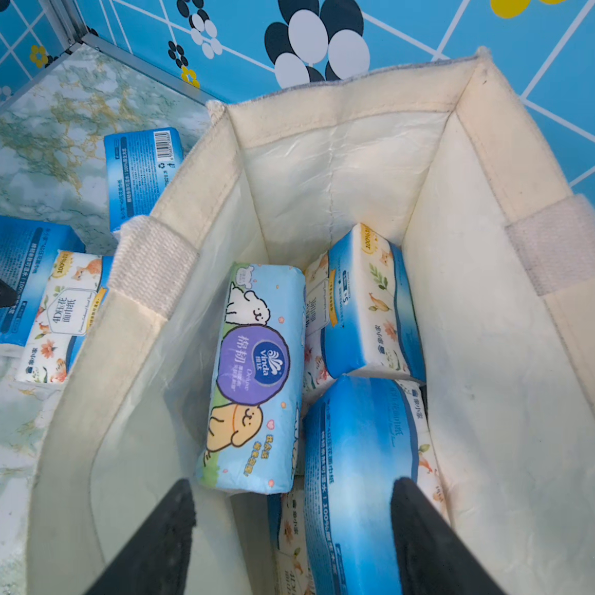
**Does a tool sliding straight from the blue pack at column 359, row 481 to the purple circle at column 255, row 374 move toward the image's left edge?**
yes

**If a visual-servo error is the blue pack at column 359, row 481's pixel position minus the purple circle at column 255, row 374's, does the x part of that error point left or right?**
right

